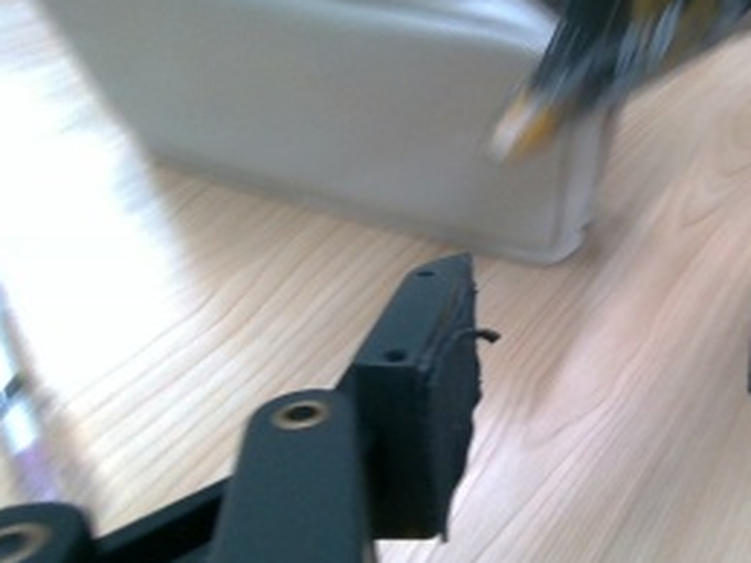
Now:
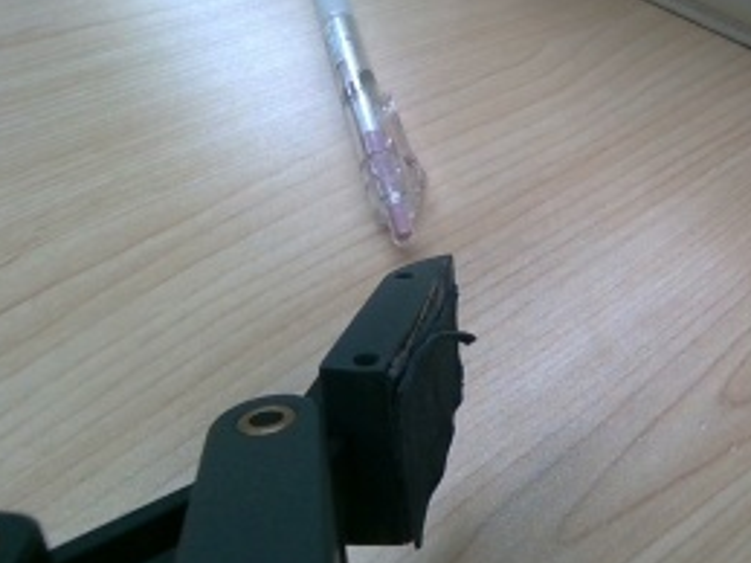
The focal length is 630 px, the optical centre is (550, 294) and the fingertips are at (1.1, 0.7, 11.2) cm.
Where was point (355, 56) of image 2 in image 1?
[8, 360]
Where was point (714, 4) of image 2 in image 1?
[373, 208]
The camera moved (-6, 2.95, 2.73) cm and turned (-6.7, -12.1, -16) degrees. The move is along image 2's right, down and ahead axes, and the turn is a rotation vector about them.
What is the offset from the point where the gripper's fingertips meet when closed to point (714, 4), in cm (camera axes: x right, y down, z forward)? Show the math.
Match in image 1: (373, 208)
Lens distortion: small
With the camera's turn undone = (373, 208) rotated by (6.7, 12.1, 16) degrees = (546, 109)
Shift in x = 546 - 714 = -168 px
Pixels from centre = 546 - 550 = -4 px
Depth = (focal length × move right - pixels from centre × move ahead) / shift = (630 × (-6) - (-4) × 2.73) / (-168) = (-3780 - (-10.92)) / (-168) = -3769.08 / (-168) = 22.4 cm
Right of the camera = (x - centre x) × depth / focal length = (714 - 550) × 22.4 / 630 = 5.8 cm
Down from the camera = (y - centre y) × depth / focal length = (4 - 294) × 22.4 / 630 = -10.3 cm
Offset = (right, down, depth) - fingertips = (5.8, -10.3, 22.4) - (1.1, 0.7, 11.2) = (4.7, -11.0, 11.2) cm
Is that point where the fingertips would close? no
